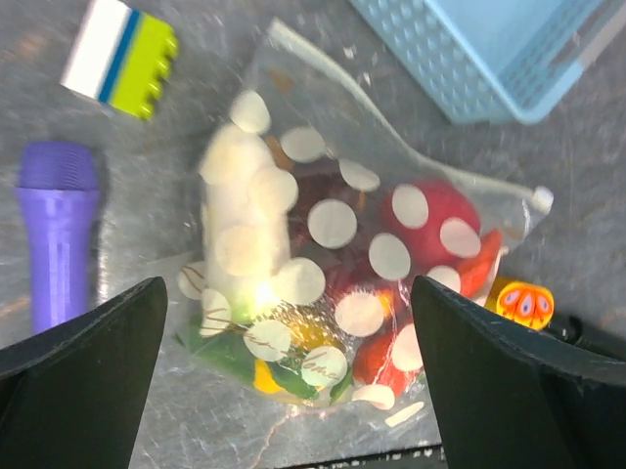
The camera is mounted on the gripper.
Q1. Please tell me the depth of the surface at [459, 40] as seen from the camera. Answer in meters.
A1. It's 0.277 meters away.

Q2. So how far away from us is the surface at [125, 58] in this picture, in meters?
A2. Its depth is about 0.265 meters.

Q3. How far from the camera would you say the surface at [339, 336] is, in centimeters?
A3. 25.8 centimeters, roughly.

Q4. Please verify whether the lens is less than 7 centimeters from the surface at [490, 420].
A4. Nope

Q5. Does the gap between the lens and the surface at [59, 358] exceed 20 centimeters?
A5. Nope

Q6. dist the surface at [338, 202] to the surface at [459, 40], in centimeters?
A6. Best guess: 13.3 centimeters.

